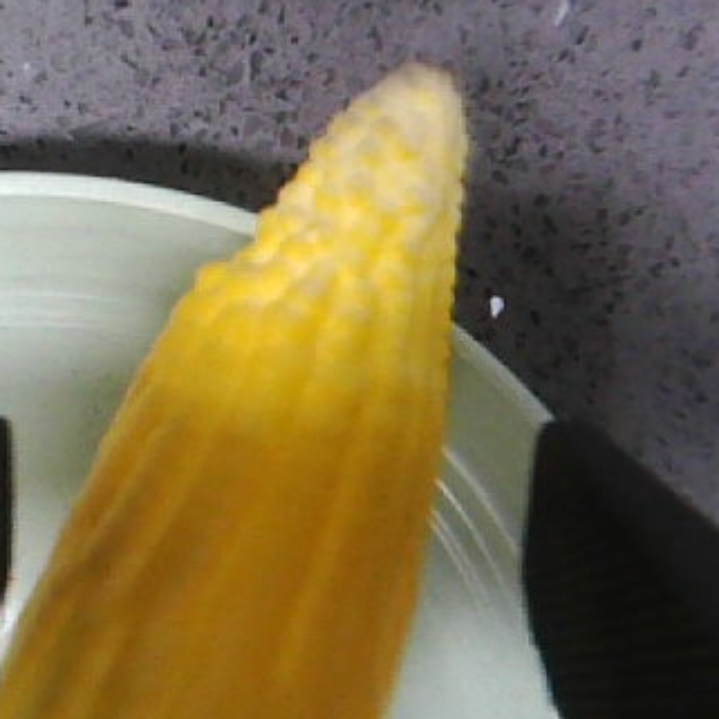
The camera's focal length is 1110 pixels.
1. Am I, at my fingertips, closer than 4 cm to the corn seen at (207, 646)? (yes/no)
yes
